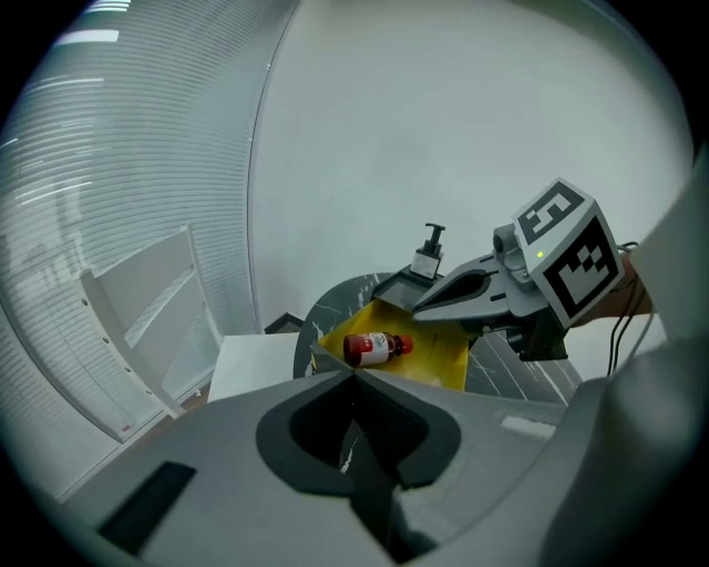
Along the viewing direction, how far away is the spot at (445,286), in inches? 7.3 inches
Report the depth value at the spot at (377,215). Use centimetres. 74.3 centimetres
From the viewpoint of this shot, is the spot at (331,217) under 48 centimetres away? no
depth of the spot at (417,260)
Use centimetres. 41.3 centimetres
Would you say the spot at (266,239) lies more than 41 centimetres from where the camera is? yes
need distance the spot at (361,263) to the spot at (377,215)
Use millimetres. 252 millimetres
